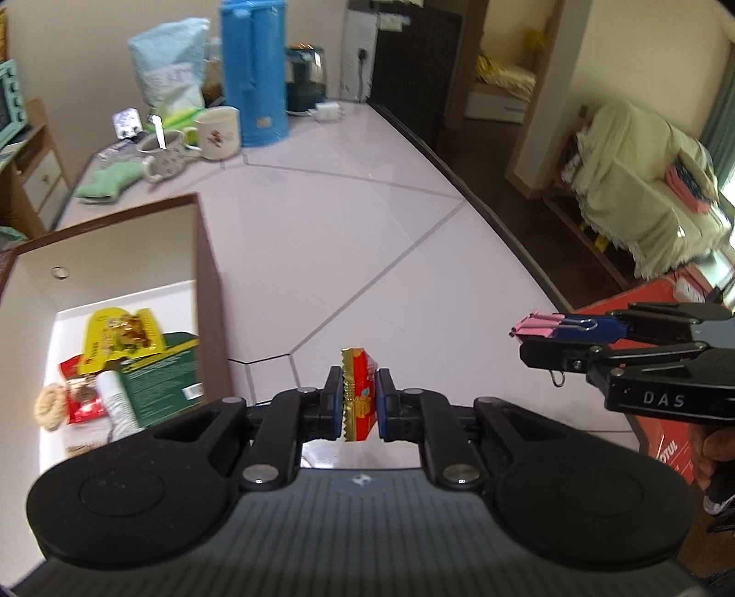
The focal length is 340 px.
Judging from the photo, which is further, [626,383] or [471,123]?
[471,123]

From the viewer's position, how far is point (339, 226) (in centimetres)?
46.3

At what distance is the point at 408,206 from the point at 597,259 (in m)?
1.82

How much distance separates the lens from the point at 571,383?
1.092 ft

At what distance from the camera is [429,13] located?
756 millimetres

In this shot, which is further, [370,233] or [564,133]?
[564,133]

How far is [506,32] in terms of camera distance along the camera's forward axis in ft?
9.76

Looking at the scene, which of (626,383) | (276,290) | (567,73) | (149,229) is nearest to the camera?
(626,383)

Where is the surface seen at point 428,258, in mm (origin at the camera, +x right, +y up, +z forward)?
(86, 45, 440)

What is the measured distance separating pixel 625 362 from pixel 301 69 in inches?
31.55

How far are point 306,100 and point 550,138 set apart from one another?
1.70m

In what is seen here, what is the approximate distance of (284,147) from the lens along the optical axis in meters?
0.61

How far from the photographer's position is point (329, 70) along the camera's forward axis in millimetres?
1106

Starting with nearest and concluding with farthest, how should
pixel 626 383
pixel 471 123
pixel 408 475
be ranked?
pixel 408 475, pixel 626 383, pixel 471 123

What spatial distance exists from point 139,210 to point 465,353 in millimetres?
367

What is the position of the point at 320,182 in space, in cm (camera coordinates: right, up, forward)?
(-6.6, 17.9, 53.3)

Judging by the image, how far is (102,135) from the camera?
925mm

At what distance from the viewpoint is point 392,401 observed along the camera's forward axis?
0.10 metres

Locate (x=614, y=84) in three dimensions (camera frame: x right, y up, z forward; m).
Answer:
(1.584, 1.304, 1.400)

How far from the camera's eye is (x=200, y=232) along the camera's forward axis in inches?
11.08

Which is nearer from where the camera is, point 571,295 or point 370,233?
point 370,233

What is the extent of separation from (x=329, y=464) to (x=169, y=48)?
0.81m

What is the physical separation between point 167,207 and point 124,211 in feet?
0.16
